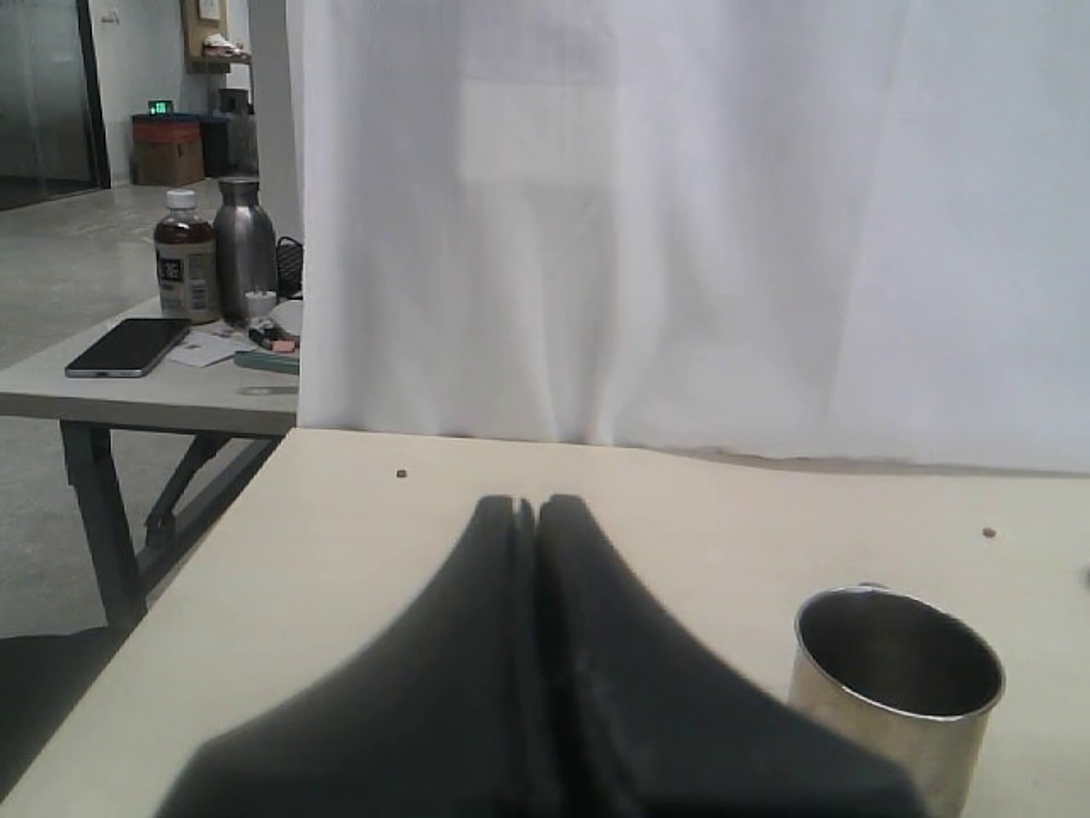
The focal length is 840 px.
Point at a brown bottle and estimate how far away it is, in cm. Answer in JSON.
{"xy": [188, 288], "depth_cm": 103.2}
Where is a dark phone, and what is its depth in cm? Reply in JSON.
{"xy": [130, 350], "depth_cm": 92.0}
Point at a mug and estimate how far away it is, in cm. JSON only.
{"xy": [894, 673], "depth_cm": 39.6}
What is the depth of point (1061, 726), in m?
0.425
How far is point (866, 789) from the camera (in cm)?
5.1
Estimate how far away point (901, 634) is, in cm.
39.3
